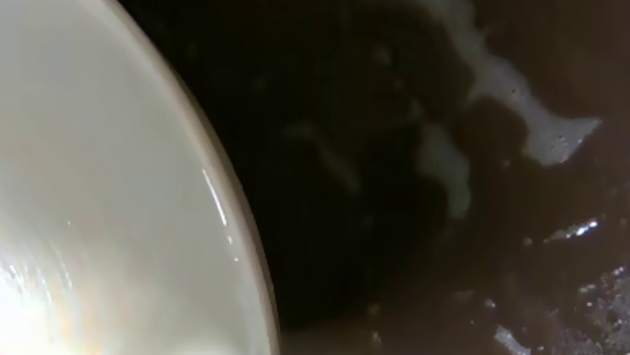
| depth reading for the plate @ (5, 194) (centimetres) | 10.5 |
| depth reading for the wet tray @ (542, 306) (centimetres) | 9.4 |
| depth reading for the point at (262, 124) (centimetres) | 10.1 |
